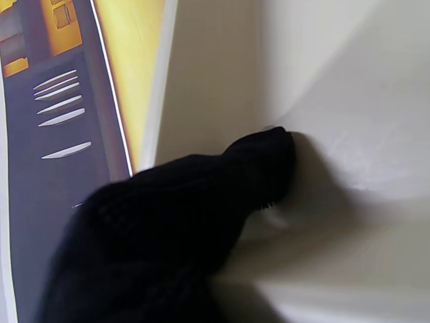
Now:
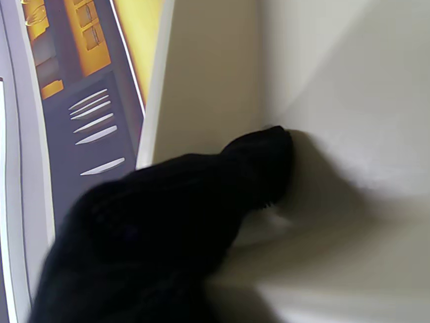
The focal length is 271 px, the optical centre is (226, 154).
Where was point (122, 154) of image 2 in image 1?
[88, 138]
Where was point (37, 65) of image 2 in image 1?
[1, 41]
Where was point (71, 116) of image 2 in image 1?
[35, 96]
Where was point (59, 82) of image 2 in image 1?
[24, 60]
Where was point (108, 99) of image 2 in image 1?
[77, 81]
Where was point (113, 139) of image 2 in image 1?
[80, 122]
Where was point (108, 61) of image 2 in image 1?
[79, 42]
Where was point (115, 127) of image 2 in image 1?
[82, 110]
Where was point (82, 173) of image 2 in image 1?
[43, 156]
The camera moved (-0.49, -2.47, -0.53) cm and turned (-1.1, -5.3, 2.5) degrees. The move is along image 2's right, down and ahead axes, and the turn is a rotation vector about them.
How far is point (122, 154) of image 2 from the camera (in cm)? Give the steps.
Match in image 1: (88, 138)
Lens distortion: small
Corrected for the turn = (88, 138) rotated by (1.1, 5.3, -2.5) degrees = (117, 139)
Disparity in y = 139 - 154 = -15 px
Pixels from centre = 139 - 154 = -15 px
Depth = (focal length * move down - pixels from centre * move ahead) / disparity = (271 * (-2.47) - (-15) * (-0.53)) / (-15) = (-669.37 - 7.95) / (-15) = -677.32 / (-15) = 45.2 cm
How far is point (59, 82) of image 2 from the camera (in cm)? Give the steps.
Match in image 1: (24, 60)
Lens distortion: small
Corrected for the turn = (24, 60) rotated by (1.1, 5.3, -2.5) degrees = (56, 68)
Disparity in y = 68 - 82 = -14 px
Pixels from centre = 68 - 154 = -86 px
Depth = (focal length * move down - pixels from centre * move ahead) / disparity = (271 * (-2.47) - (-86) * (-0.53)) / (-14) = (-669.37 - 45.58) / (-14) = -714.95 / (-14) = 51.1 cm
